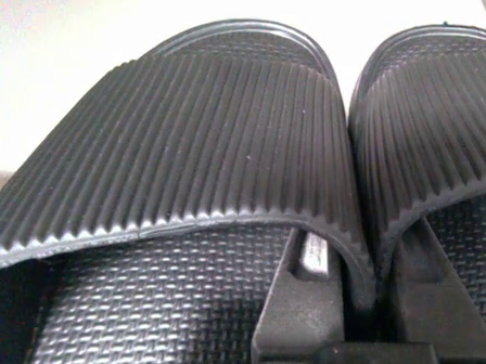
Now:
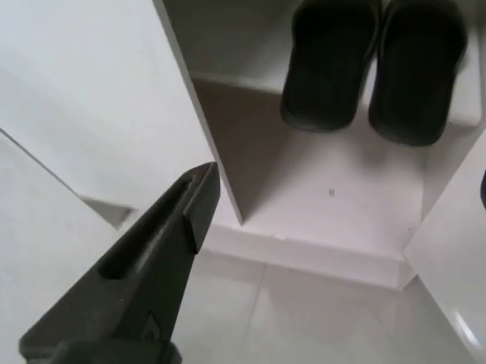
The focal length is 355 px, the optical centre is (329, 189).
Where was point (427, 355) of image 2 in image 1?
out of view
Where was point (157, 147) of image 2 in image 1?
out of view
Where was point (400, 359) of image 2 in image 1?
out of view
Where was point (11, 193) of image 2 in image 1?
out of view
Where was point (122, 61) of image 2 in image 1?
out of view
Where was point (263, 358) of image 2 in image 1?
out of view
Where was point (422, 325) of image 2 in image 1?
out of view
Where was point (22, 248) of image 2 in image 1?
out of view
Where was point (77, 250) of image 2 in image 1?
out of view
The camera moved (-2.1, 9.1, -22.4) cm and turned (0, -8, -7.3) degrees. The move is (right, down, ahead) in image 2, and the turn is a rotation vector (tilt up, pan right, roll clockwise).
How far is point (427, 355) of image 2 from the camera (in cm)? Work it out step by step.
Match in image 1: out of view, so can't triangulate
Estimated depth ~ 60.9 cm
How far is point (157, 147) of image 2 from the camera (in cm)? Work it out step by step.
Match in image 1: out of view, so can't triangulate
Estimated depth ~ 39.5 cm
